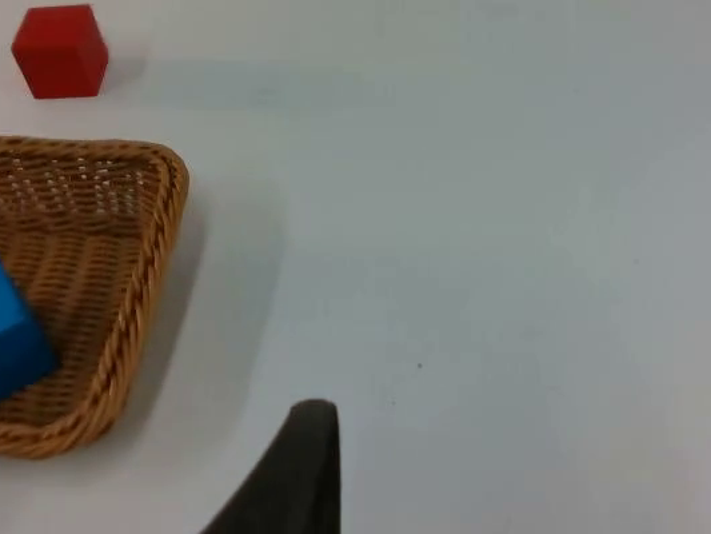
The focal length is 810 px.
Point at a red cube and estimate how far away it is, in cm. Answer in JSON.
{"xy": [59, 47], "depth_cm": 57.9}
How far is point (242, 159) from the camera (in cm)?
56.1
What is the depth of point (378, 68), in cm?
61.7
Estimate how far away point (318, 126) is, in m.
0.579
